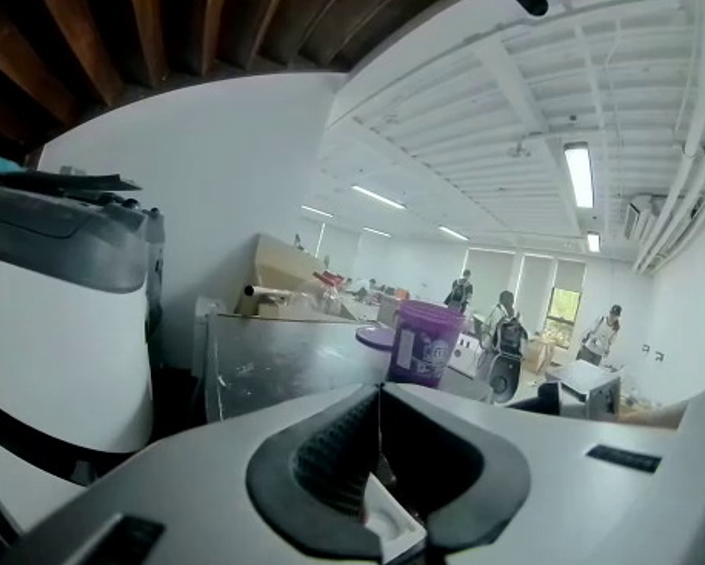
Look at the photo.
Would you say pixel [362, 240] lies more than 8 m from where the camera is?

No

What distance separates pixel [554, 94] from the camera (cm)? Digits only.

103.0

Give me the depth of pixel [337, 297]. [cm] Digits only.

115.4

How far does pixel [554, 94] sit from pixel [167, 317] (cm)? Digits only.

310.4

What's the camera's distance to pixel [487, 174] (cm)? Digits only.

266.1

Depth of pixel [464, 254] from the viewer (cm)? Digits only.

434.8

